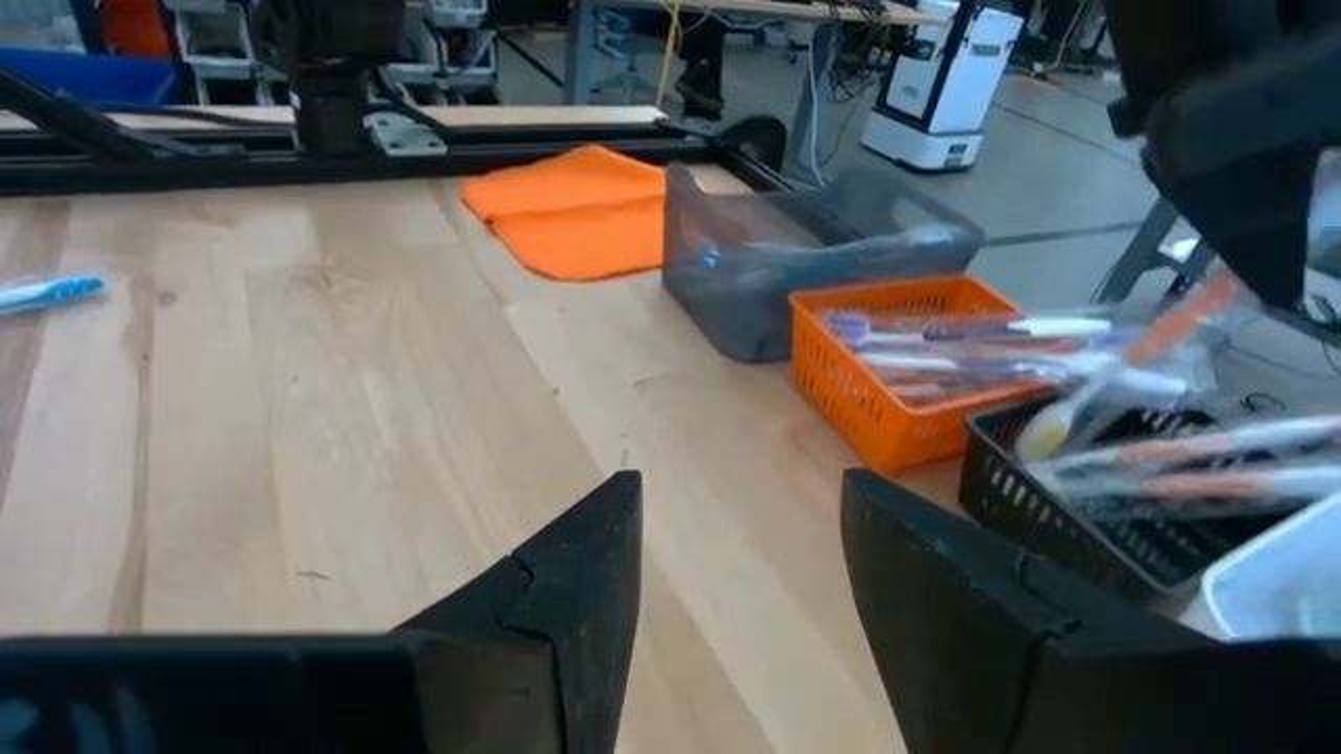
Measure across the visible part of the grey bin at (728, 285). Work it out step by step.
Real span ~ 20.4 cm
Edges: (665, 263), (966, 266)
Apparent span = sqrt((966 - 665)**2 + (266 - 263)**2) = 301 px
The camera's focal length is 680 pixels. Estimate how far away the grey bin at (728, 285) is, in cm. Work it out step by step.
Distance = focal length * real span / apparent span = 680 * 20.4 / 301 = 46.1 cm
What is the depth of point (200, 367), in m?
0.356
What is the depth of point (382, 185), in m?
0.560
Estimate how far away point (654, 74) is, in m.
3.523
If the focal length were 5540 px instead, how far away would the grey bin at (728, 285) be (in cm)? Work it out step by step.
Distance = focal length * real span / apparent span = 5540 * 20.4 / 301 = 375.5 cm
